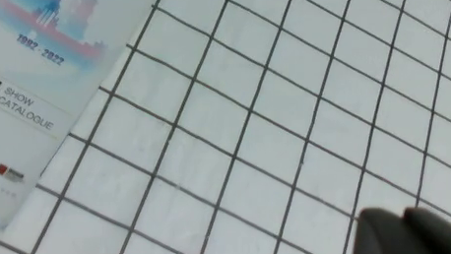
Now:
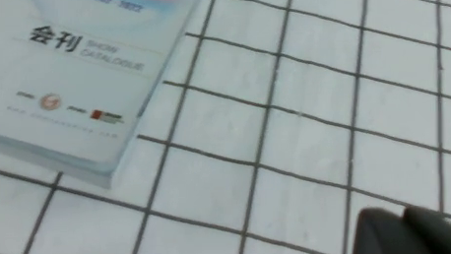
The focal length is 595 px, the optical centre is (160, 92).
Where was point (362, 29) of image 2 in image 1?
[250, 111]
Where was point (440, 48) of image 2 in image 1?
[307, 143]
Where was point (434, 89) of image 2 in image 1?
[291, 181]
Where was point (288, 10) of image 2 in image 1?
[193, 80]
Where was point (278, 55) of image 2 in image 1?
[174, 125]
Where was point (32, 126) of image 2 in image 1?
out of view
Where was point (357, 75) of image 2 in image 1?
[234, 157]
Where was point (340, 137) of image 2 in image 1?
[204, 213]
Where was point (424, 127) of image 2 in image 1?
[273, 216]
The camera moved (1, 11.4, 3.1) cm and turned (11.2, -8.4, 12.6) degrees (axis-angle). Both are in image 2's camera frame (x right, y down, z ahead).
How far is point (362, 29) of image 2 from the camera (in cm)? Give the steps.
In image 1: (250, 111)
Lens distortion: small
Without the rotation = (250, 111) rotated by (-11.2, 8.4, -12.6) degrees = (360, 200)
Parallax in y = 200 − 29 = 171 px
Pixels from centre = 200 − 92 = 108 px
Depth = (focal length × move down − pixels from centre × move ahead) ÷ parallax = (595 × 11.4 − 108 × 3.1) ÷ 171 = (6783 − 334.8) ÷ 171 = 6448.2 ÷ 171 = 37.7 cm
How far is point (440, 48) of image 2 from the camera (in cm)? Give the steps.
In image 1: (307, 143)
Lens distortion: small
Without the rotation = (307, 143) rotated by (-11.2, 8.4, -12.6) degrees = (432, 222)
Parallax in y = 222 − 48 = 174 px
Pixels from centre = 222 − 92 = 130 px
Depth = (focal length × move down − pixels from centre × move ahead) ÷ parallax = (595 × 11.4 − 130 × 3.1) ÷ 174 = (6783 − 403) ÷ 174 = 6380 ÷ 174 = 36.7 cm
